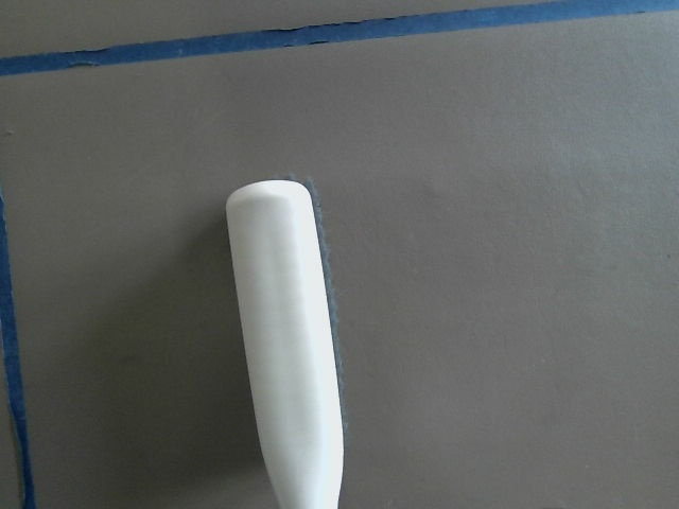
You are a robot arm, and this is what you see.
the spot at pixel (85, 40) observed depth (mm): 275
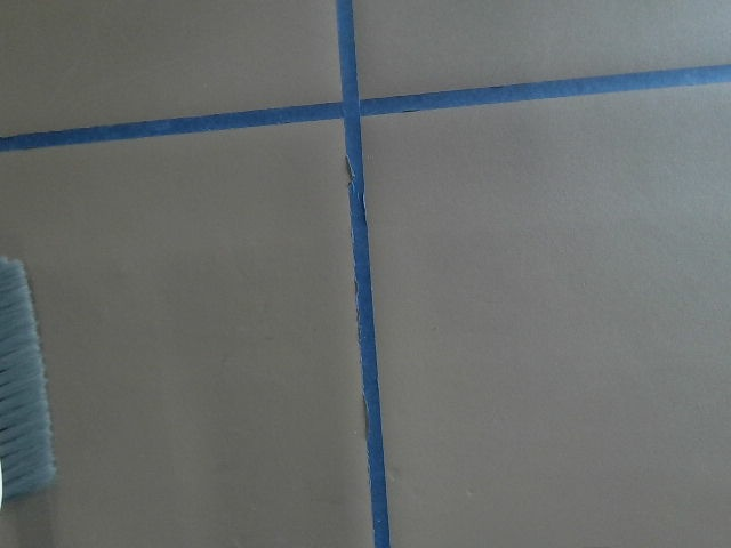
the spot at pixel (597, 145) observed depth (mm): 316
